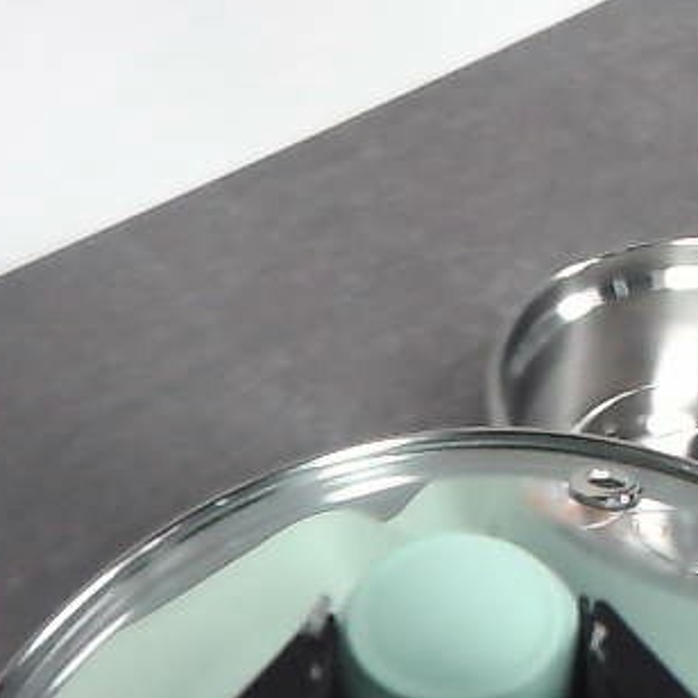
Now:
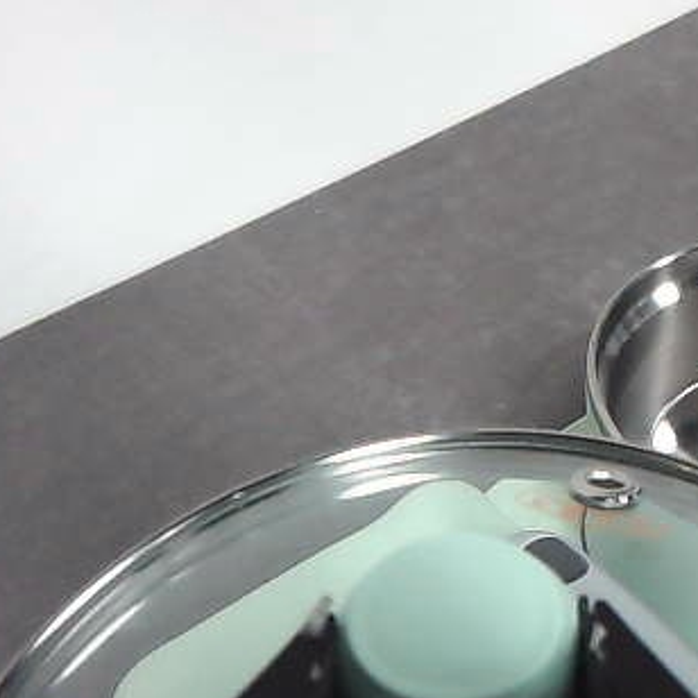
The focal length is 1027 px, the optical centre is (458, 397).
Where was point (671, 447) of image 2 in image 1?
hidden
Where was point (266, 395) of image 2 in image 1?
[149, 407]
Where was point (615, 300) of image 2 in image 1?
[524, 308]
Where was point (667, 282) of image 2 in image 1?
[578, 291]
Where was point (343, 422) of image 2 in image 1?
[234, 436]
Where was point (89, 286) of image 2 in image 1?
out of view
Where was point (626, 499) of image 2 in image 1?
moved
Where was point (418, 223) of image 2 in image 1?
[319, 218]
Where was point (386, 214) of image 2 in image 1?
[285, 208]
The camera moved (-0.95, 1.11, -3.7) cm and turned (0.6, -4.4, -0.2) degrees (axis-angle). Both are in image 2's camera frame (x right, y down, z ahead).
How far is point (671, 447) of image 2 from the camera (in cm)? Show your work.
Same point in image 1: hidden, so can't triangulate
Estimated depth ≈ 40.7 cm
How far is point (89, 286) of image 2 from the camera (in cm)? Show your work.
Same point in image 1: out of view, so can't triangulate
Estimated depth ≈ 64.3 cm
